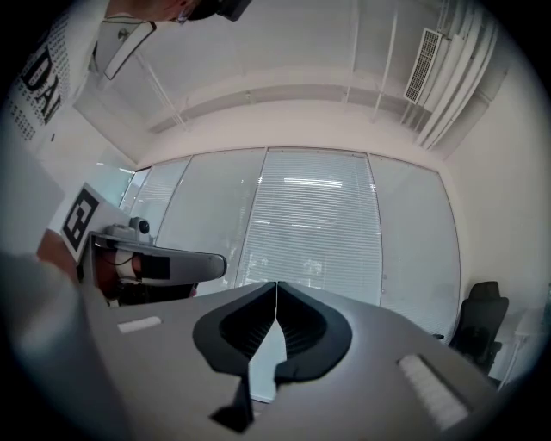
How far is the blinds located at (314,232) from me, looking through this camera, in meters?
1.043
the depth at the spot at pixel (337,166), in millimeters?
1219
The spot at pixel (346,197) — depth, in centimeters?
110.2
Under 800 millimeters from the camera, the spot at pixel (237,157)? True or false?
false
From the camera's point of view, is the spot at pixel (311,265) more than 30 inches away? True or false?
true
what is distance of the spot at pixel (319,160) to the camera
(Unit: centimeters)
126.4
